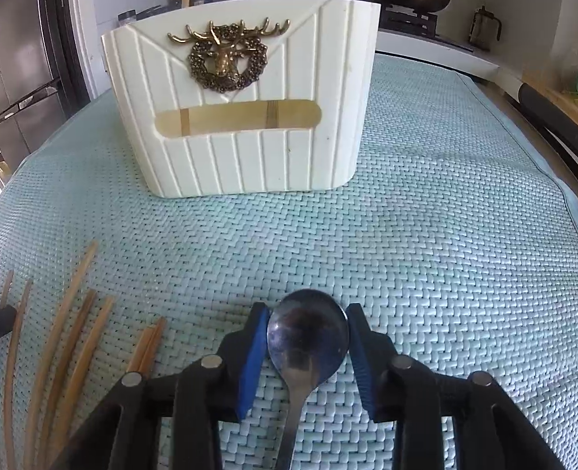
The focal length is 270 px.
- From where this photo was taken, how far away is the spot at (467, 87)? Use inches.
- 14.9 inches.
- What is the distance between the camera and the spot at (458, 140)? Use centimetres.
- 24.0 centimetres.
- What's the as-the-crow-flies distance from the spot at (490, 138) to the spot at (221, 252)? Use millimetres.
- 333 millimetres.
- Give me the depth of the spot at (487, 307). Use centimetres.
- 12.3 centimetres.
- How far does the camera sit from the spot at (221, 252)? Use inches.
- 6.0 inches.
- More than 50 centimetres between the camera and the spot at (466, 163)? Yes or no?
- No.
